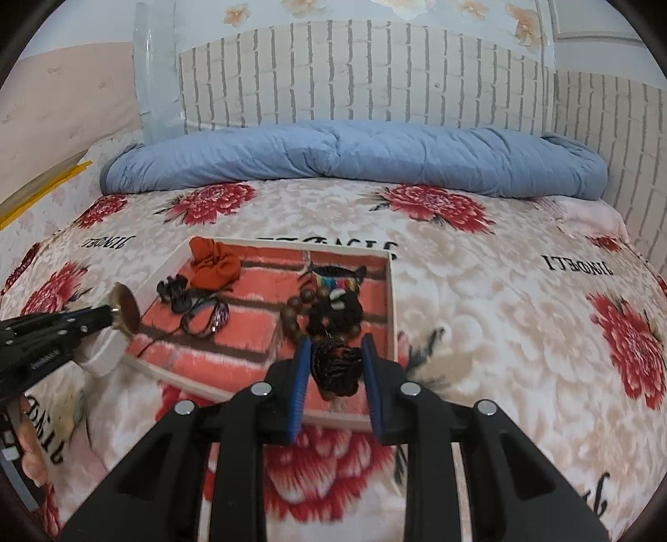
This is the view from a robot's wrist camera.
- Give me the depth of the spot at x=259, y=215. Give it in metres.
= 0.517
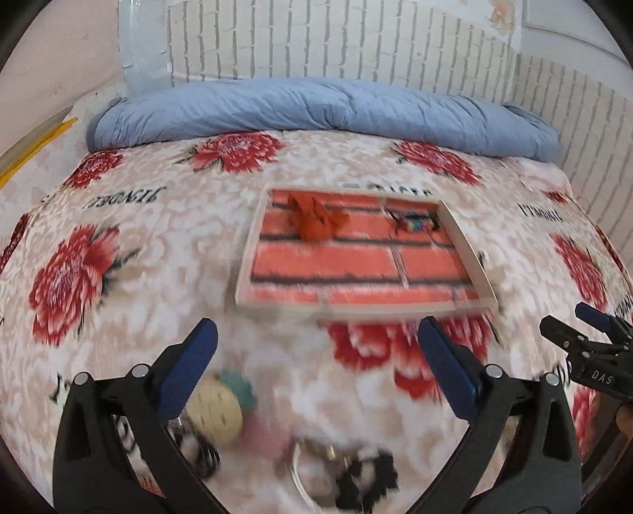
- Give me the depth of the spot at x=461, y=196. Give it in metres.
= 0.483
